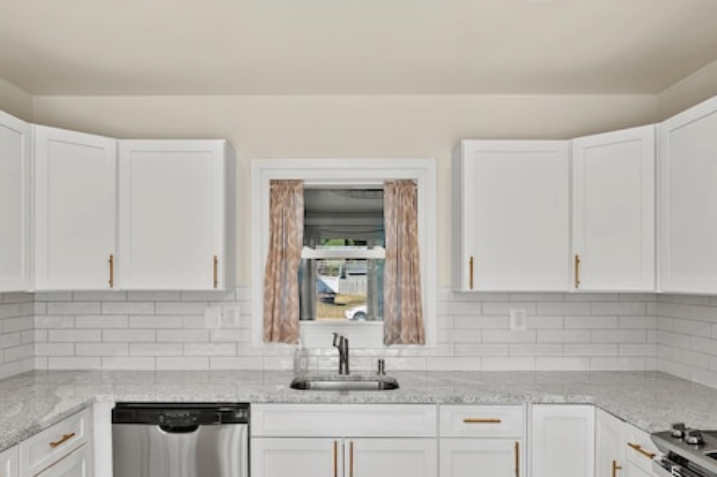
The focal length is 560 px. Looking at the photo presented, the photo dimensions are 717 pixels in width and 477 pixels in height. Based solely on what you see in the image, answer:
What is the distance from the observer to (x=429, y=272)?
10.9 feet

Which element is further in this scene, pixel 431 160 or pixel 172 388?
pixel 431 160

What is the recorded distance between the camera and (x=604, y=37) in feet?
8.42

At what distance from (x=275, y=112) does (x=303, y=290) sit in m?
1.07

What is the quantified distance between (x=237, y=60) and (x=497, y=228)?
158 cm

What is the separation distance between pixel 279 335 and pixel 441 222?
1.16 m

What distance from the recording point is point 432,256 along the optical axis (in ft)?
10.9

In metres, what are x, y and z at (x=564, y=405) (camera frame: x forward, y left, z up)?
(2.63, -0.97, -0.79)

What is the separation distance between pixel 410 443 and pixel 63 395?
64.7 inches

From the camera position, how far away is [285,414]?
261 centimetres

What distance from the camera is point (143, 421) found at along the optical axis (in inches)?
101

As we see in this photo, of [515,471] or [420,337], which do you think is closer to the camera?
[515,471]

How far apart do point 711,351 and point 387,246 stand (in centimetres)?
175

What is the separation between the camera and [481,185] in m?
3.03

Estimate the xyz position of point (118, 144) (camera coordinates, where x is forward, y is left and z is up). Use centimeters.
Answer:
(299, 128, 50)

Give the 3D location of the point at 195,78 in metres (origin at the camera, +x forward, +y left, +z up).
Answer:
(3.02, 0.88, 0.85)

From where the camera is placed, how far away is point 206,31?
2448mm

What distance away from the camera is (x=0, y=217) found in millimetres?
2455

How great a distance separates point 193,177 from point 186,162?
85 mm

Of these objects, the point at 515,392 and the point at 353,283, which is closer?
the point at 515,392

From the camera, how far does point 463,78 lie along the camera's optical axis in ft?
10.0
